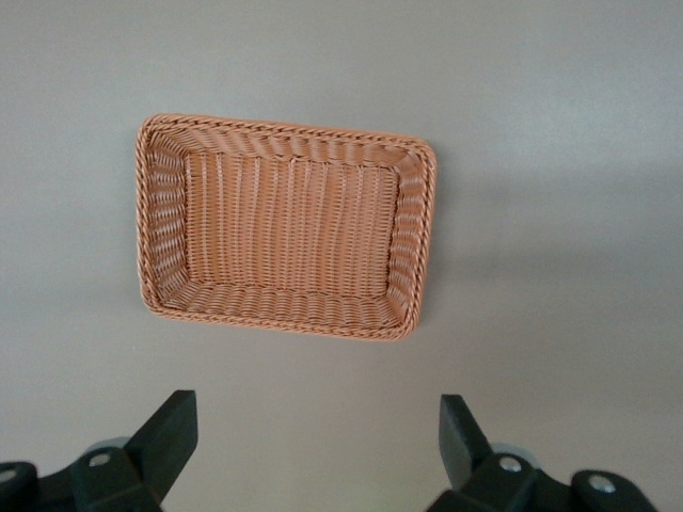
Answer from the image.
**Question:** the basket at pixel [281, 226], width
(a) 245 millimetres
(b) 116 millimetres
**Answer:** (a)

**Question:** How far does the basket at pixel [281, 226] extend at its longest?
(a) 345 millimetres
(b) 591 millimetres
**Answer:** (a)

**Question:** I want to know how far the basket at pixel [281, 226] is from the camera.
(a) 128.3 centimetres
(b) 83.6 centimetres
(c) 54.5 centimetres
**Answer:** (c)

